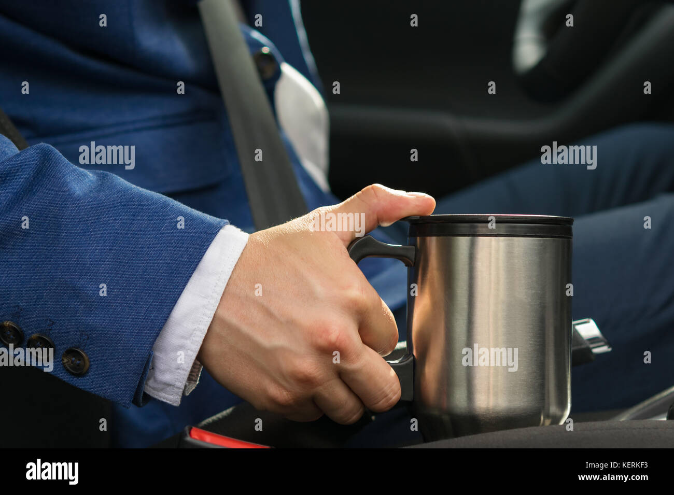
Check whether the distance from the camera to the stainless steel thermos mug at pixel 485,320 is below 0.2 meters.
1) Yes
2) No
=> 2) No
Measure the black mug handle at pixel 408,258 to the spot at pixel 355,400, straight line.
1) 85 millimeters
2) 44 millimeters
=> 1) 85 millimeters
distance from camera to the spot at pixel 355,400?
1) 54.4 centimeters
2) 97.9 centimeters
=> 1) 54.4 centimeters
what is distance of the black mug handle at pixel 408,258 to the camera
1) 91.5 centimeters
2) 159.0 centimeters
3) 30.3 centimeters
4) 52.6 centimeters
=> 4) 52.6 centimeters
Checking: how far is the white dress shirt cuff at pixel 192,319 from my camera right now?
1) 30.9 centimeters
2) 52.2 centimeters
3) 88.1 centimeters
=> 2) 52.2 centimeters
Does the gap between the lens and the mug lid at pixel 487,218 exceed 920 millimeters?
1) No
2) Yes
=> 1) No
